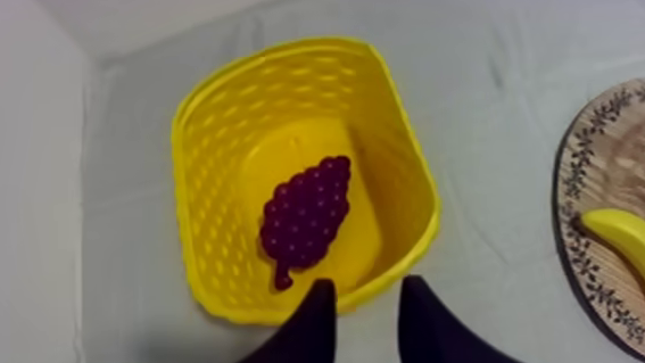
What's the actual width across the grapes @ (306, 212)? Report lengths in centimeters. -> 6.8 cm.
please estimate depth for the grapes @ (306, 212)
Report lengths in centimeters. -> 38.5 cm.
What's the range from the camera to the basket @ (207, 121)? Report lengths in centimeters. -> 39.7 cm.
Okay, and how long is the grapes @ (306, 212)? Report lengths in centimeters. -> 11.7 cm.
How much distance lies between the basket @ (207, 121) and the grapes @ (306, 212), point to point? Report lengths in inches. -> 5.1 in.
